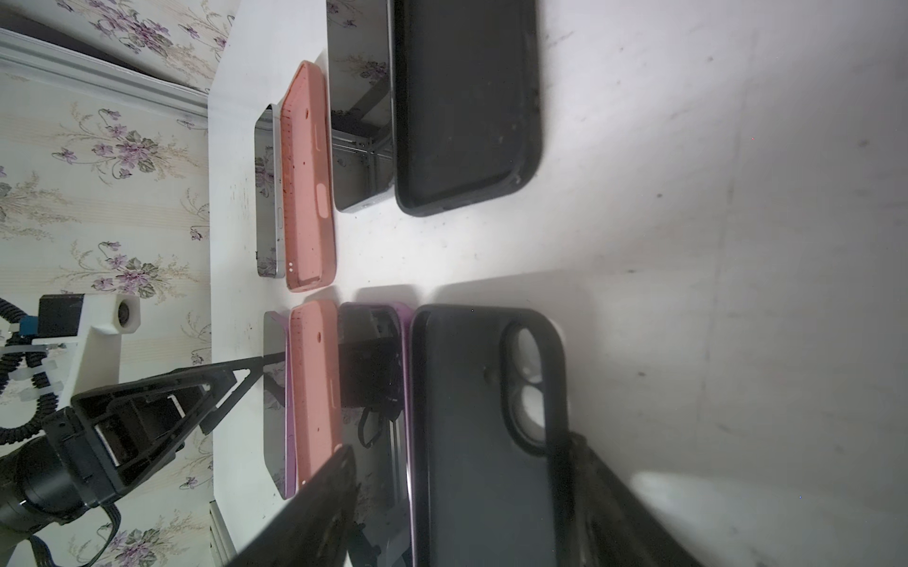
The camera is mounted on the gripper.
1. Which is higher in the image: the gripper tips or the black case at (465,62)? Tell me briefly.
In the image, the black case at (465,62) appears higher than the gripper tips.
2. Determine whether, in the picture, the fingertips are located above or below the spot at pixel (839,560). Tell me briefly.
The fingertips appear above the spot at pixel (839,560) in the picture.
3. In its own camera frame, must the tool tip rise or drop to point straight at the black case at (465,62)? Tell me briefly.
Up, in the image.
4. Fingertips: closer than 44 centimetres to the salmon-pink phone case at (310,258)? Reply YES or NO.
YES
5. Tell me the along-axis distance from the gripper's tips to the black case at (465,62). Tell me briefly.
8.3 centimetres from the fingertips.
